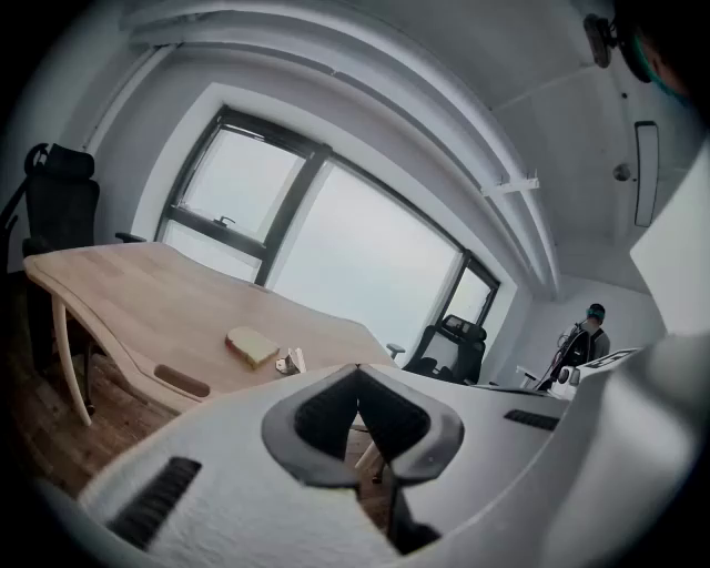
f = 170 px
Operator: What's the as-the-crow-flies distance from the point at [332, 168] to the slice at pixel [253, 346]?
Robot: 1339 mm or so.
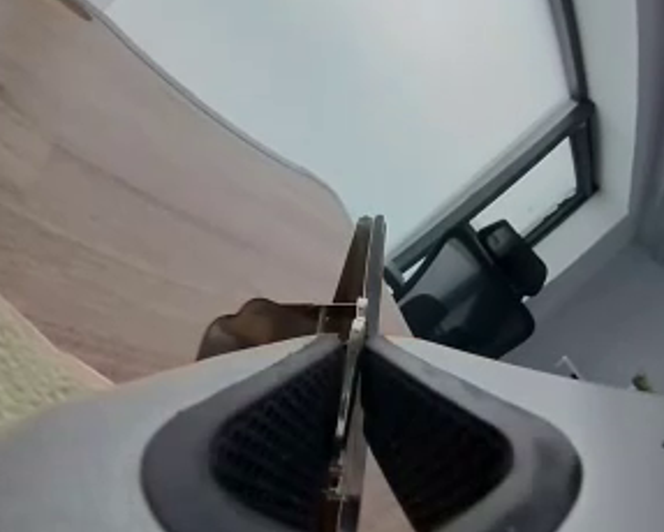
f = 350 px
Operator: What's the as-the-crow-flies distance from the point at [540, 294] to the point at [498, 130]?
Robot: 1400 mm or so.
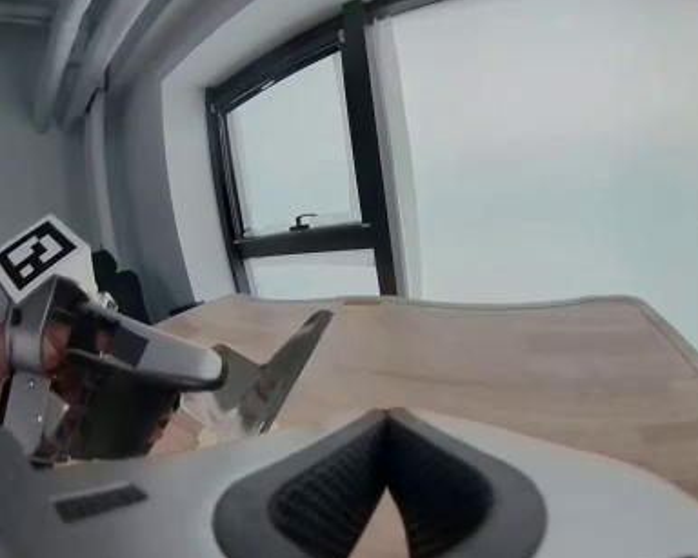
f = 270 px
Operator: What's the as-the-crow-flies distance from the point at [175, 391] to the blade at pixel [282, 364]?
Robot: 79 mm or so.
